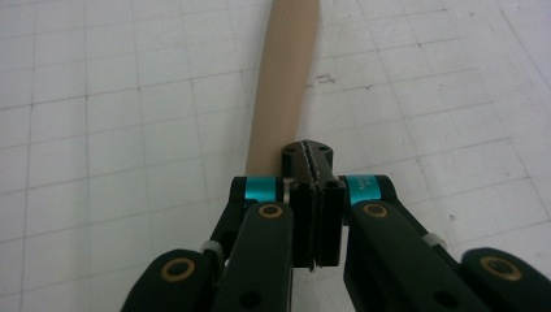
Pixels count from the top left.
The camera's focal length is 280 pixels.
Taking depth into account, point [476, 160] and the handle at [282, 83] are 9.6 cm apart.
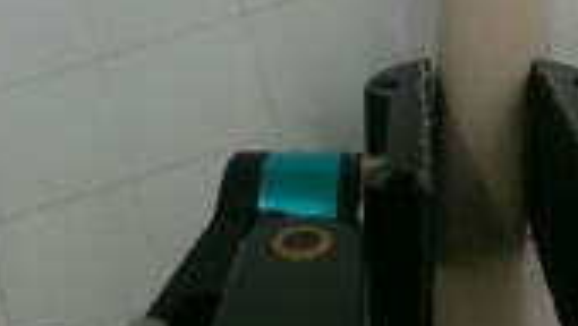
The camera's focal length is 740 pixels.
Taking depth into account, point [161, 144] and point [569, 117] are 6.4 cm apart.
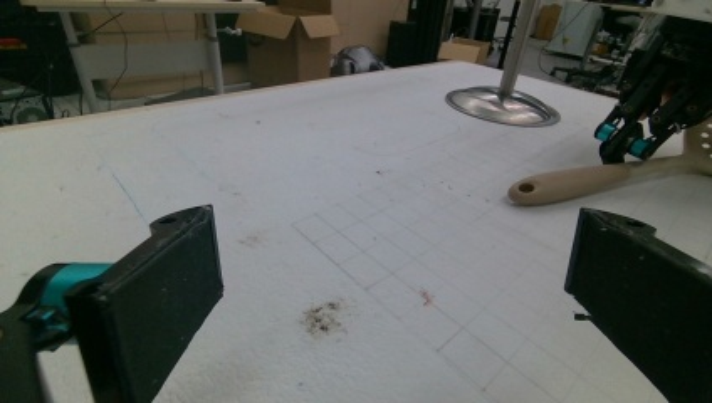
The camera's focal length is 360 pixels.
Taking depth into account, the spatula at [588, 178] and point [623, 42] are 406.5 cm apart.
